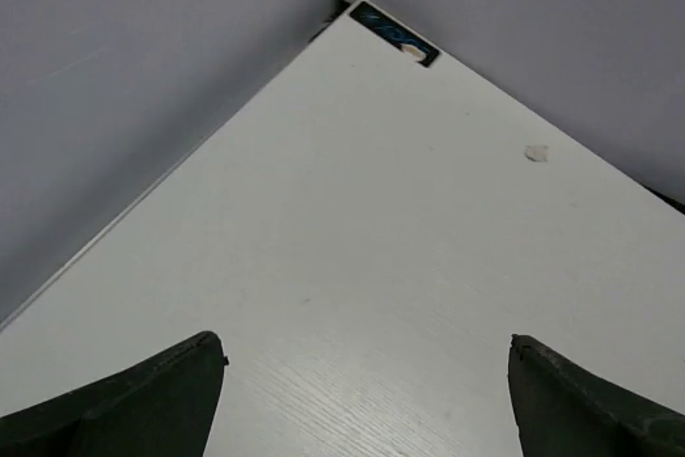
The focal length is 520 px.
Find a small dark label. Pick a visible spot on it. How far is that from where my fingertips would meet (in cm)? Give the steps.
Where the fingertips would meet: at (363, 345), depth ≈ 14.9 cm
Small dark label: at (367, 15), depth ≈ 58.5 cm
Forward = object depth − fingertip depth = 58.5 − 14.9 = 43.6 cm
Right of the fingertips ≈ -1.1 cm
Down from the fingertips ≈ -32.9 cm
Straight-line distance = √(forward² + right² + down²) = √(43.6² + (-1.1)² + (-32.9)²) = 54.6 cm
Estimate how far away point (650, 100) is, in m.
0.533
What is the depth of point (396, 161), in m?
0.519
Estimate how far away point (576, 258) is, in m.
0.525
